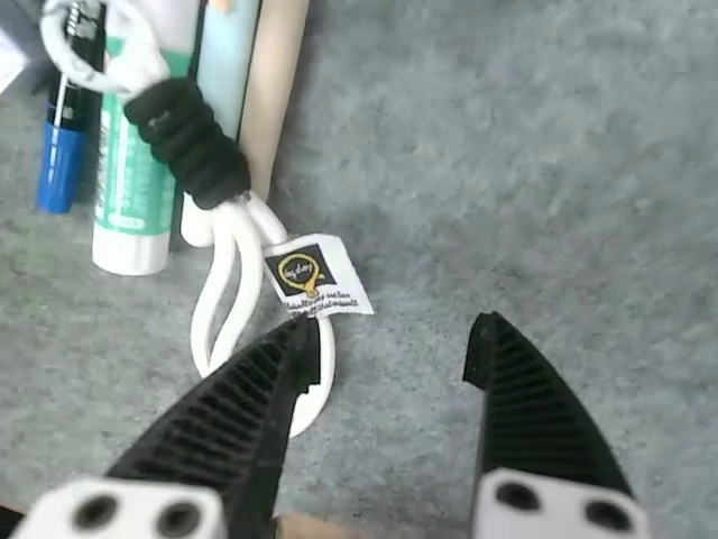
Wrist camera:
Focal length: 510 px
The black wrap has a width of 1.5 centimetres.
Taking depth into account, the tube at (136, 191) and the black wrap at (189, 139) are 2.7 centimetres apart.
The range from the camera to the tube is 13.3 centimetres.
